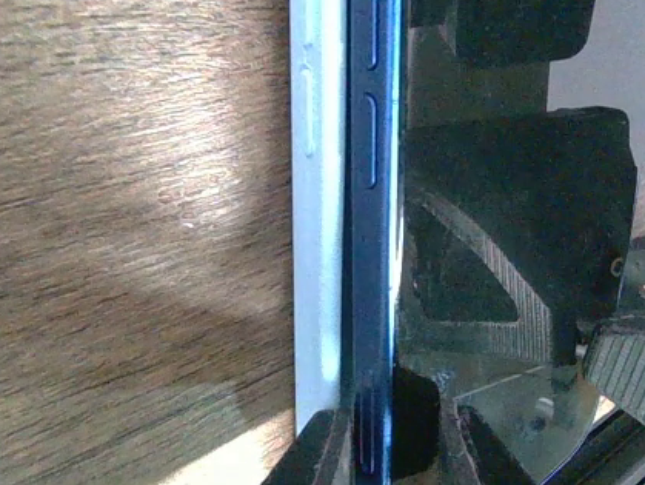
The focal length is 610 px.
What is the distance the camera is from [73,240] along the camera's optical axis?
7.5cm

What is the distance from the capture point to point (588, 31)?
3.60 inches

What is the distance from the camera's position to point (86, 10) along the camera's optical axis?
0.219 ft

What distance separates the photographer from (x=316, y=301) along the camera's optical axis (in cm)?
9.2

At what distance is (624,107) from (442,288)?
0.157 feet

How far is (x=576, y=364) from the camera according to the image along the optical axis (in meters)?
0.127

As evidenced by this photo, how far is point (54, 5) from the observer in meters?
0.065

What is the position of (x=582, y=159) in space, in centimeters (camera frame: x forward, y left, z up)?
(10.3, -4.7, 1.5)

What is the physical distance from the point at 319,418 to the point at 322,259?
0.075 feet

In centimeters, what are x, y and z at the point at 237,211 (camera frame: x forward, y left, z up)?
(8.6, 1.2, 0.4)

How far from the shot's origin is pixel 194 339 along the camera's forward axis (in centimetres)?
9.0

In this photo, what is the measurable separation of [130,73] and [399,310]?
5.2 centimetres

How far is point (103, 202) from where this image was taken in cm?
7.6

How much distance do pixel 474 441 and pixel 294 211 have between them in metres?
0.040

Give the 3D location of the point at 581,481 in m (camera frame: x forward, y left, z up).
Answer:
(0.207, -0.092, -0.085)

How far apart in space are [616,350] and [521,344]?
1.9 cm

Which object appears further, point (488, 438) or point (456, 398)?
point (456, 398)

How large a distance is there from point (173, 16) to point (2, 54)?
0.018 metres

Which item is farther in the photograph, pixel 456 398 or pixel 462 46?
pixel 456 398

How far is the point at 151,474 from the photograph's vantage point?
0.313 ft

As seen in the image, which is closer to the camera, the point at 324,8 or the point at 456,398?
the point at 324,8
